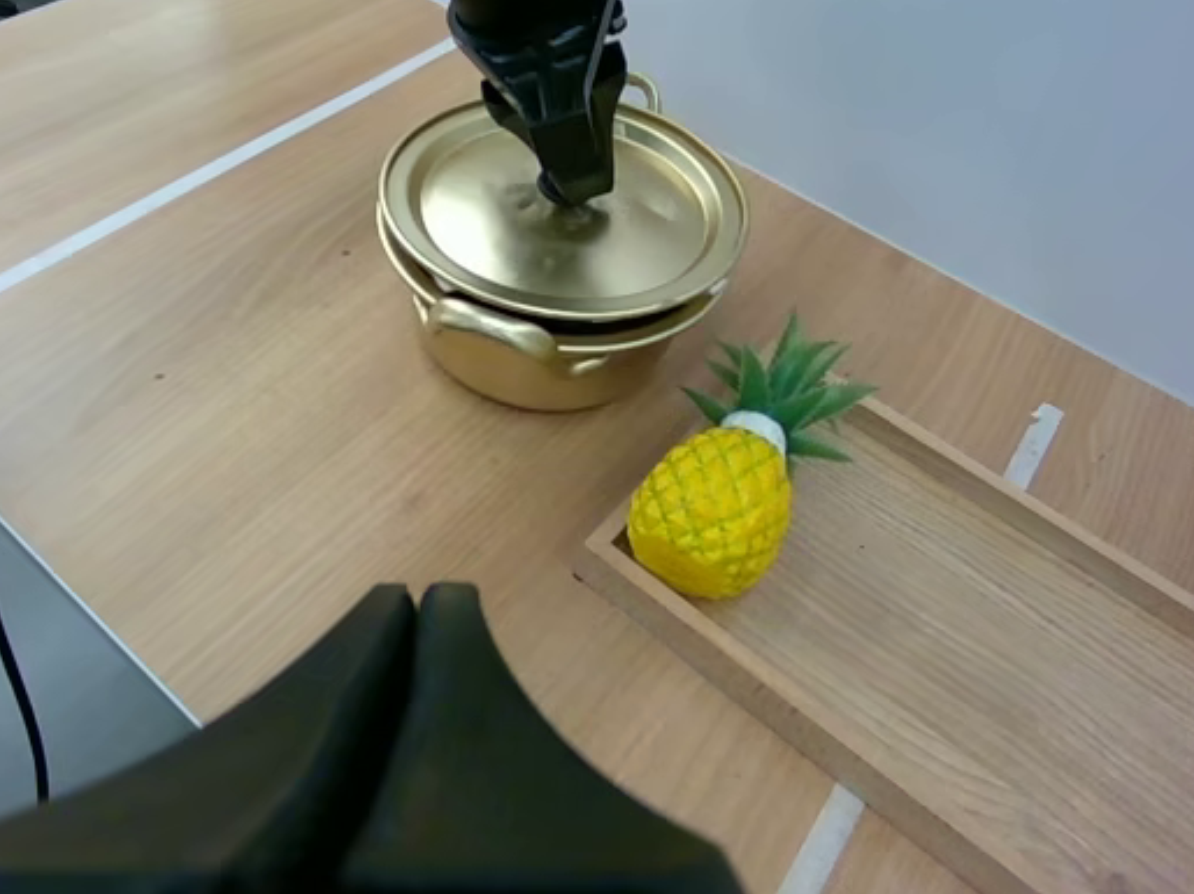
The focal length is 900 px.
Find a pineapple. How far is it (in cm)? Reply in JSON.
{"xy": [711, 509], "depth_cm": 32.8}
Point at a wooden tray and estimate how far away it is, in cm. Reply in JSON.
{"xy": [1046, 711], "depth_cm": 35.1}
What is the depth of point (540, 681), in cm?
34.7
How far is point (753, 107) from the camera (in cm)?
55.5
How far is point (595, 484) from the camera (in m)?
0.409
